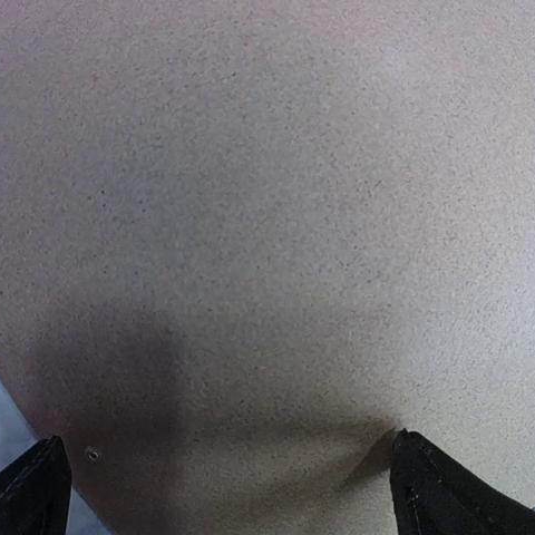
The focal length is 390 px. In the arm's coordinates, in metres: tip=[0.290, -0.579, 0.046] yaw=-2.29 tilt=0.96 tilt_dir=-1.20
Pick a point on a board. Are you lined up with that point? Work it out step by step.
Board: pixel (233, 223)
Where the gripper would land, going straight down: (223, 462)
Offset right in the picture ≈ -0.007 m (measured in the arm's xy plane; from this camera angle, the point appears right of the landing spot)
Offset up in the picture ≈ 0.059 m
Picture right, in the arm's axes = (cos(yaw), sin(yaw)) = (cos(-2.29), sin(-2.29)) = (-0.659, -0.752)
Picture up, in the arm's axes = (-sin(yaw), cos(yaw)) = (0.752, -0.659)
Move = offset right × picture right + offset up × picture up = -0.007 × (-0.659, -0.752) + 0.059 × (0.752, -0.659) = (0.049, -0.034) m
New position = tip + move = (0.290, -0.579) + (0.049, -0.034) = (0.339, -0.613) m
Distance to move = √(0.049² + (-0.034)²) = 0.060 m
Lined up (within 0.02 m)? 0.060 ≥ 0.02, so no
